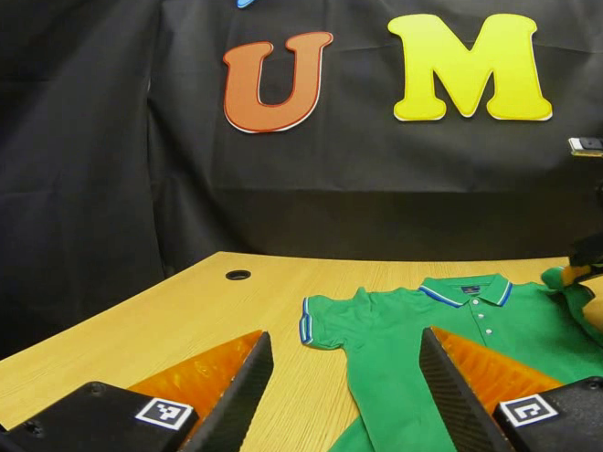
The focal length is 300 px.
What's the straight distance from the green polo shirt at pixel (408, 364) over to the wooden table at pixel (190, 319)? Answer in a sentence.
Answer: Between the green polo shirt at pixel (408, 364) and the wooden table at pixel (190, 319), the distance is 13.8 inches.
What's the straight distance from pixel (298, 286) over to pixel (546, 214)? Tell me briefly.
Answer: Between pixel (298, 286) and pixel (546, 214), the distance is 23.7 inches.
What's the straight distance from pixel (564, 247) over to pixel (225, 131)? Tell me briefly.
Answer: Between pixel (564, 247) and pixel (225, 131), the distance is 37.2 inches.
